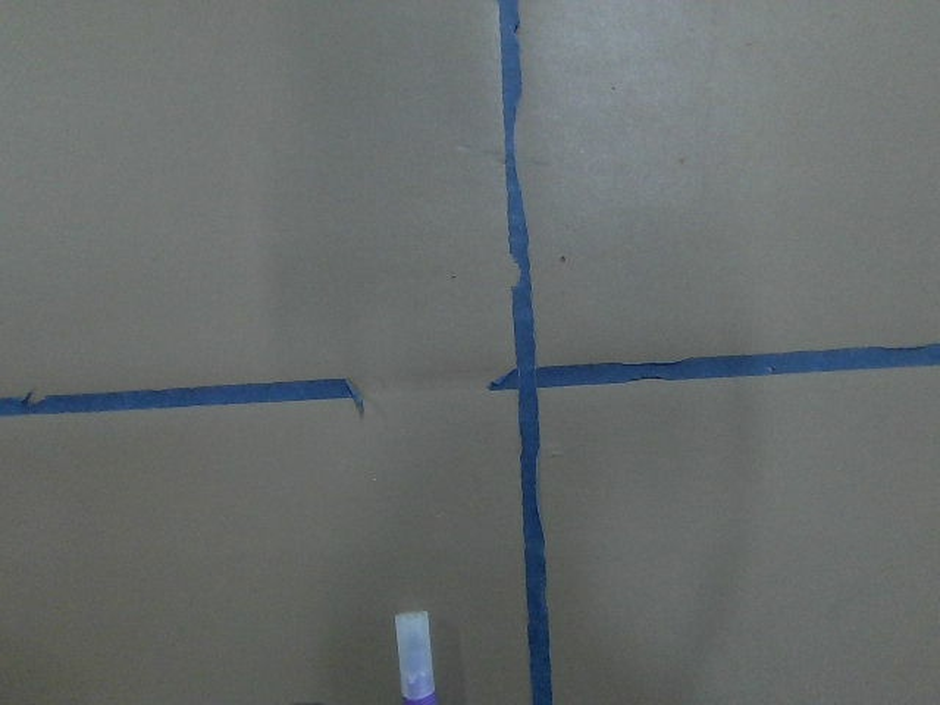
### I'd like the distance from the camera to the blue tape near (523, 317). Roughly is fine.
335mm.

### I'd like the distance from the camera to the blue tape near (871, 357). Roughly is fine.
312mm.

